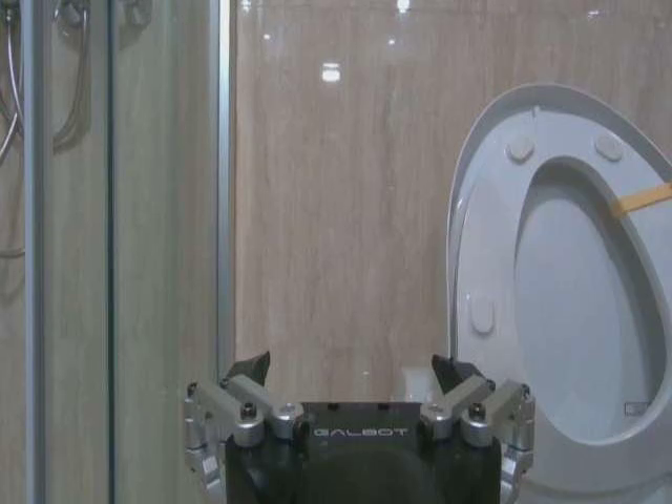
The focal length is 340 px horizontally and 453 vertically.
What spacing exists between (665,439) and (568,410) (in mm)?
99

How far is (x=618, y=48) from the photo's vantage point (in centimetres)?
79.0

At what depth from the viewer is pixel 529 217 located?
0.53m

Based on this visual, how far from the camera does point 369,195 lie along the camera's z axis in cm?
79.0

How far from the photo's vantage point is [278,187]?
79.5 cm

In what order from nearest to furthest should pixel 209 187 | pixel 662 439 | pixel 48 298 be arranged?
pixel 48 298, pixel 662 439, pixel 209 187

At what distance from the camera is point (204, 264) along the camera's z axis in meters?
0.70

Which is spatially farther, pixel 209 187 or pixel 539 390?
pixel 209 187

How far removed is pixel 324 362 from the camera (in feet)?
2.50

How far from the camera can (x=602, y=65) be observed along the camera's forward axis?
788 mm

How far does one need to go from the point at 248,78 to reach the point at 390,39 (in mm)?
347

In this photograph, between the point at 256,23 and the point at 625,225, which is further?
the point at 256,23

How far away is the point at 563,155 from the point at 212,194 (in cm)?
64.3

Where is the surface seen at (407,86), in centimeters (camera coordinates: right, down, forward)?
(16.5, -29.8, 80.4)

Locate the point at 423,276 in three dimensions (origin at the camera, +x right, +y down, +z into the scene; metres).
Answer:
(0.198, 0.040, 0.788)

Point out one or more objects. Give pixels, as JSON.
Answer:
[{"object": "glass shower door", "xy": [120, 230]}]

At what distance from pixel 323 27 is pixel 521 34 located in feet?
1.54

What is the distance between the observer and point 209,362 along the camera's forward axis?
712 mm
